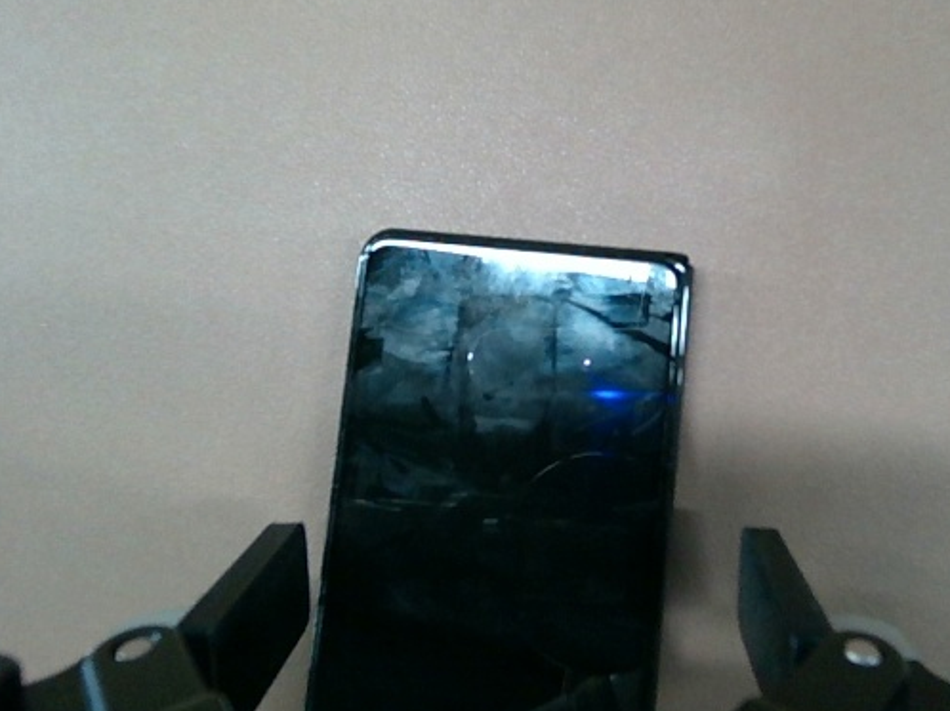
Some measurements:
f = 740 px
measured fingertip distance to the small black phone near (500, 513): 0.6 inches
